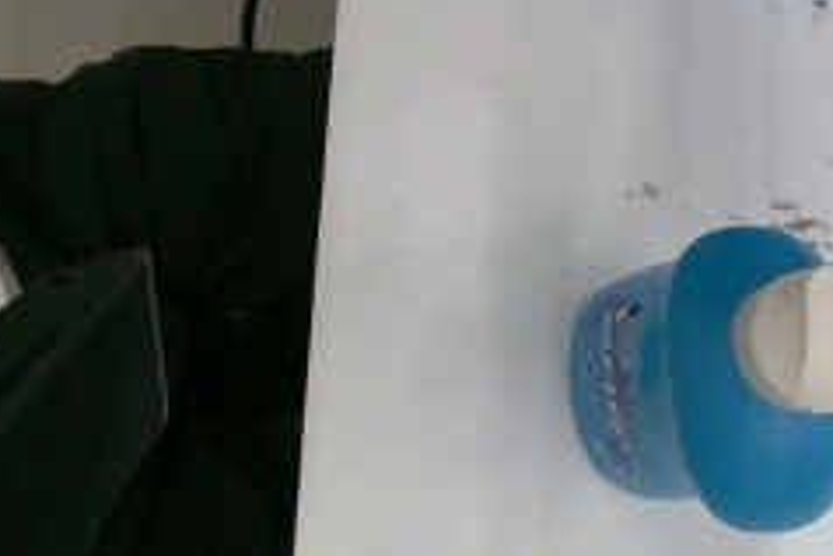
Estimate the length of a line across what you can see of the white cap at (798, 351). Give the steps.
True size ~ 3.2 cm
Edge pixels: (798, 271), (798, 410)
Size in pixels = 410 - 271 = 139 px
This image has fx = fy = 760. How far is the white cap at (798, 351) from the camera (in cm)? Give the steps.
Depth = focal length * true size / size in pixels = 760 * 3.2 / 139 = 17.5 cm
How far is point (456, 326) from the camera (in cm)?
36.3
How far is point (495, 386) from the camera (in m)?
0.36
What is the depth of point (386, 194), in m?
0.38
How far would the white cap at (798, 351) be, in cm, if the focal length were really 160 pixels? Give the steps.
Depth = focal length * true size / size in pixels = 160 * 3.2 / 139 = 3.7 cm
